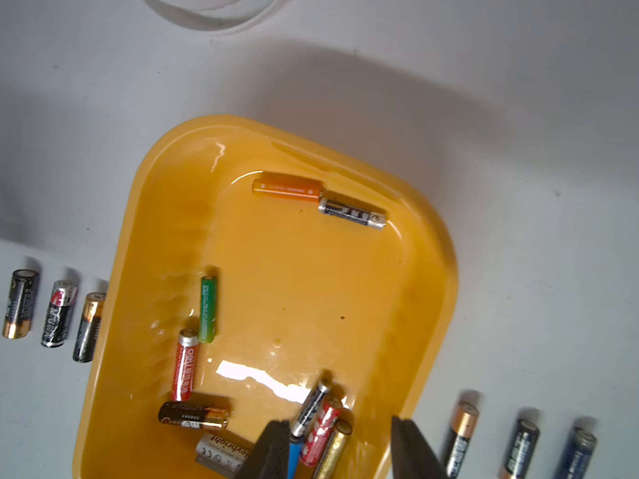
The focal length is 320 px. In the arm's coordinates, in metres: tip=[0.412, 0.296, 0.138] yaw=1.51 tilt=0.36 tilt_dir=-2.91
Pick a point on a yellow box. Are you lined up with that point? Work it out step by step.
Yellow box: at (113, 367)
Where the gripper would land: (356, 314)
Error right in the image ≈ -0.132 m
Error up in the image ≈ -0.017 m
Image right, in the arm's axes = (cos(yaw), sin(yaw)) = (cos(1.51), sin(1.51)) = (0.061, 0.998)
Image up, in the arm's axes = (-sin(yaw), cos(yaw)) = (-0.998, 0.061)
Move = error right × image right + error up × image up = -0.132 × (0.061, 0.998) + (-0.017) × (-0.998, 0.061) = (0.009, -0.133) m
New position = tip + move = (0.412, 0.296) + (0.009, -0.133) = (0.421, 0.163) m
Length of the move = √(0.009² + (-0.133)²) = 0.133 m
Lined up (within 0.02 m)? 0.133 ≥ 0.02, so no
